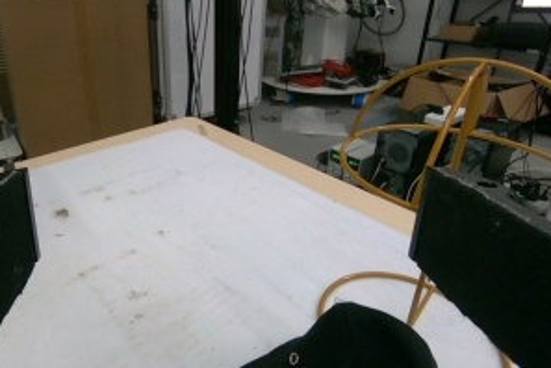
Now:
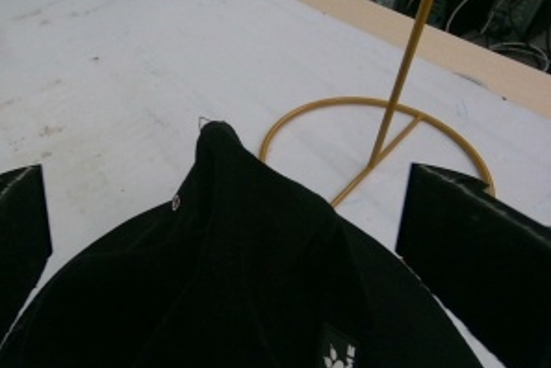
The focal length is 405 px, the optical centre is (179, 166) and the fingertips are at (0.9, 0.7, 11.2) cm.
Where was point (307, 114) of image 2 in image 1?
[345, 285]
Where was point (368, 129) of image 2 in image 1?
[395, 297]
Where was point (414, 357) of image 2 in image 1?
out of view
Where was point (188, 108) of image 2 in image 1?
[249, 278]
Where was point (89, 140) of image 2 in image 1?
[173, 304]
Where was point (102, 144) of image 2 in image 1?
[185, 307]
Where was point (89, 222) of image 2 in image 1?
out of view
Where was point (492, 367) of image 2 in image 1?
out of view
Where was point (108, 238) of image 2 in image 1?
out of view
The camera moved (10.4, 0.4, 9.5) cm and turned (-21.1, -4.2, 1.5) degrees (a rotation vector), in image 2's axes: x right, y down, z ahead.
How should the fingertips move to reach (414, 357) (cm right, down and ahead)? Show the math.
Same point in image 1: out of view, so can't triangulate
Depth ≈ 17.9 cm
Right of the camera = (x − centre x) × depth ÷ focal length = (414 − 179) × 17.9 ÷ 405 = 10.4 cm
Down from the camera = (y − centre y) × depth ÷ focal length = (357 − 166) × 17.9 ÷ 405 = 8.4 cm
From the fingertips = (right, down, depth) − fingertips = (10.4, 8.4, 17.9) − (0.9, 0.7, 11.2) = (9.5, 7.7, 6.7) cm
Is that point where the fingertips would close? no
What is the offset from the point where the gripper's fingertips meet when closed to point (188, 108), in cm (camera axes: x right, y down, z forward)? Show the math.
Same point in image 1: (249, 278)
Lens distortion: small
Without the rotation = (249, 278) rotated by (21.1, 4.2, -1.5) degrees = (279, 124)
Disparity in x = 279 − 188 = 91 px
Pixels from centre = 279 − 179 = 100 px
Depth = (focal length × move right − pixels from centre × move ahead) ÷ disparity = (405 × 10.4 − 100 × 9.5) ÷ 91 = (4212 − 950) ÷ 91 = 3262 ÷ 91 = 35.8 cm
Right of the camera = (x − centre x) × depth ÷ focal length = (188 − 179) × 35.8 ÷ 405 = 0.8 cm
Down from the camera = (y − centre y) × depth ÷ focal length = (108 − 166) × 35.8 ÷ 405 = -5.1 cm
From the fingertips = (right, down, depth) − fingertips = (0.8, -5.1, 35.8) − (0.9, 0.7, 11.2) = (-0.1, -5.8, 24.6) cm
Is that point where the fingertips would close? no
